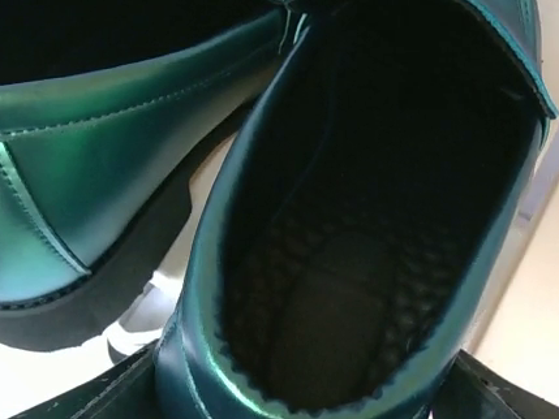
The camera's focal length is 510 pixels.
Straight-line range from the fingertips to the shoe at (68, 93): 9.1 cm.
